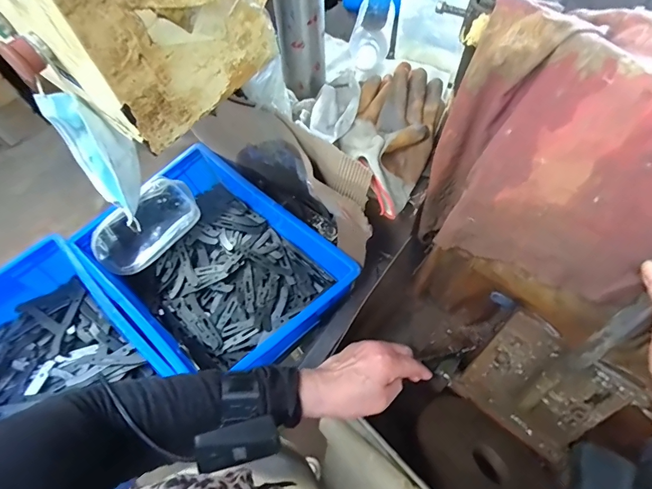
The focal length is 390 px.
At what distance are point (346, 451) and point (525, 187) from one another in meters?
0.420

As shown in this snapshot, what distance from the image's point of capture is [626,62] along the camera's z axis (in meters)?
0.348

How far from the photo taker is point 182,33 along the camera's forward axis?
353mm

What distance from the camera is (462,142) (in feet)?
1.532

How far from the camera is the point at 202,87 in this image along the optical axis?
1.331 feet

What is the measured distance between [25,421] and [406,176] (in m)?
0.452

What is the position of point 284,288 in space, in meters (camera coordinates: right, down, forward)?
(-0.072, 0.077, 0.697)

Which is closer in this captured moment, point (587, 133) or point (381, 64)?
point (587, 133)

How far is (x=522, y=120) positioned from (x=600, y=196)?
10.1cm

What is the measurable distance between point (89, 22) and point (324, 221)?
1.647 ft

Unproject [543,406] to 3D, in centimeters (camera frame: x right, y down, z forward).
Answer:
(28.2, 20.9, 51.0)

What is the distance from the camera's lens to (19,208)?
5.108 feet

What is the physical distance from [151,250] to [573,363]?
68.6cm

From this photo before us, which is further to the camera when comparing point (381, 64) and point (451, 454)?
point (381, 64)

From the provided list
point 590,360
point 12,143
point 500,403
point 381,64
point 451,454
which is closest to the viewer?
point 590,360

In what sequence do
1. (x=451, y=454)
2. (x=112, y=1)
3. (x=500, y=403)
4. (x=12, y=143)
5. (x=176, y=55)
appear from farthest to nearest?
(x=12, y=143), (x=500, y=403), (x=451, y=454), (x=176, y=55), (x=112, y=1)

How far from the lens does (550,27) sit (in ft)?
1.202

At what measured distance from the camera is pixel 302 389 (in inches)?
15.94

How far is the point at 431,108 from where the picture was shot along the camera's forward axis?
0.532m

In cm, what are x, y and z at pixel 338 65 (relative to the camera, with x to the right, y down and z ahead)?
(2.1, -29.3, 64.5)

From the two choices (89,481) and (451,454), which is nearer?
(89,481)

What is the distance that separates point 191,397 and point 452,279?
380 millimetres

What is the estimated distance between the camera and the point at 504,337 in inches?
20.14
